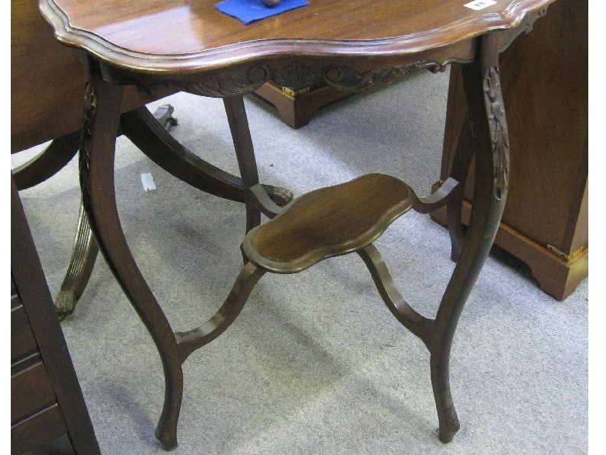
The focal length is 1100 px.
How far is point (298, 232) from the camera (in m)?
1.870
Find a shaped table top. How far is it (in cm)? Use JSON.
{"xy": [324, 28], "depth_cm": 146.6}
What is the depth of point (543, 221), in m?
2.102
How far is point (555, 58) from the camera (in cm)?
193.0
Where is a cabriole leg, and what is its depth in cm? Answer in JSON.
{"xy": [477, 223], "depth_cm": 164.6}
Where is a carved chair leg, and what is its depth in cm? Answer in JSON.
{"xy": [116, 242], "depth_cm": 163.8}
